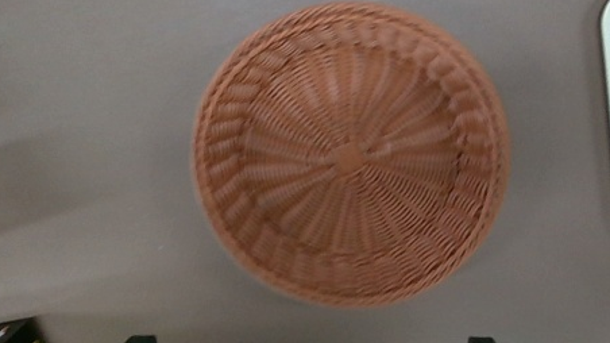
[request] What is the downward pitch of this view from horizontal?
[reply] 73°
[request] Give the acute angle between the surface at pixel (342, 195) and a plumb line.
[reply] 88°
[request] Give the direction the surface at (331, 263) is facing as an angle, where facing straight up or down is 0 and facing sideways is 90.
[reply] 46°
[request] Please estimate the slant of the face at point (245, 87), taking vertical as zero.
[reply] 34°
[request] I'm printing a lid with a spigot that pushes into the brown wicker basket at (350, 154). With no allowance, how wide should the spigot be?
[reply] 27 cm
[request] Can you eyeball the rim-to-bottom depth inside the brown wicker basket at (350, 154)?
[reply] 4 cm
